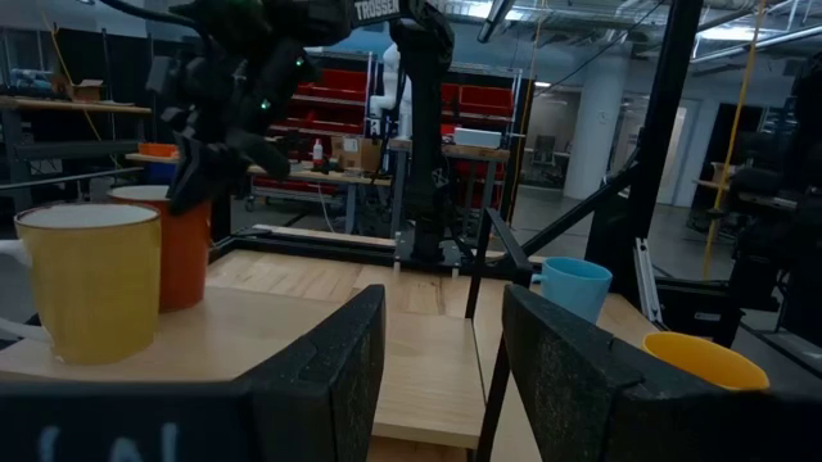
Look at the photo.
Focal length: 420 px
the yellow mug located at [89, 282] L/R of the gripper ... Left.
forward gripper travel left to the yellow mug located at [89, 282] ... 182 millimetres.
